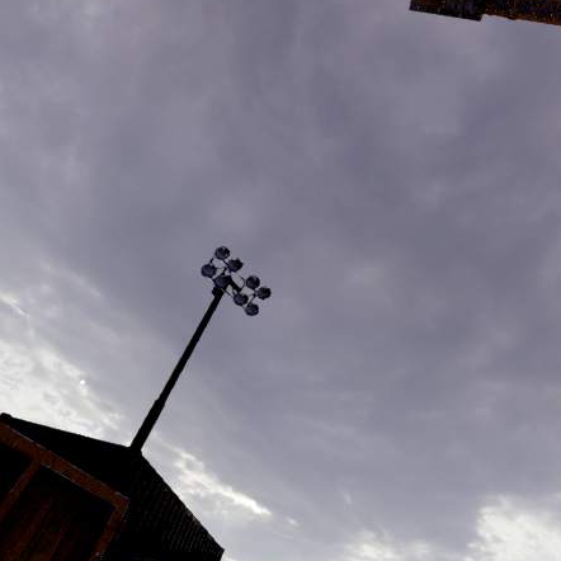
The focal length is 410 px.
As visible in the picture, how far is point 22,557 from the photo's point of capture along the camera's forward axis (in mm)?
3203

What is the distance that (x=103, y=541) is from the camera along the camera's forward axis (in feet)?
12.0

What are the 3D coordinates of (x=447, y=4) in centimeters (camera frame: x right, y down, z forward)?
(1465, -2394, 3494)

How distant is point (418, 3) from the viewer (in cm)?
3715

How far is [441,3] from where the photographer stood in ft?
121

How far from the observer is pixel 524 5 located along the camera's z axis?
115 feet

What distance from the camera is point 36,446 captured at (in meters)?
3.34

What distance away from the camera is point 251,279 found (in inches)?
637

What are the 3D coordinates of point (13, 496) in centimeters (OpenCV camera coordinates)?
(-200, 164, 317)

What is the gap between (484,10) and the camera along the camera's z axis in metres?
35.9

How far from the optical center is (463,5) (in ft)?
114
